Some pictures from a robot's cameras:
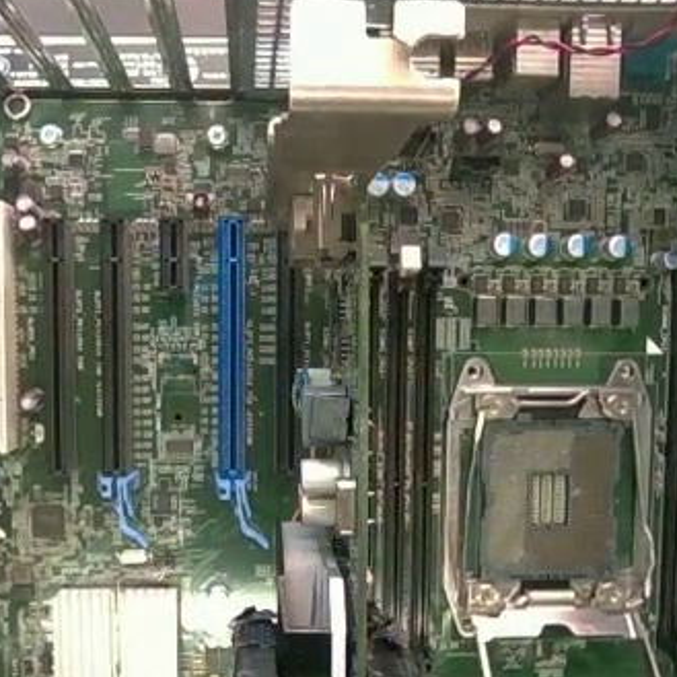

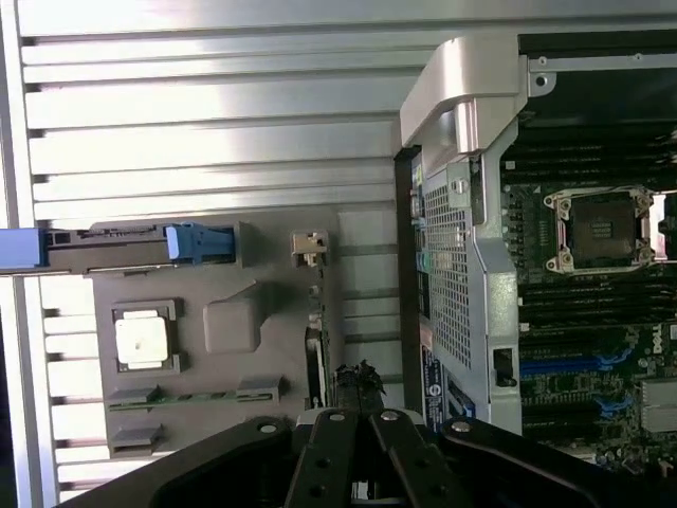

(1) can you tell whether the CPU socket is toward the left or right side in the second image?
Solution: right
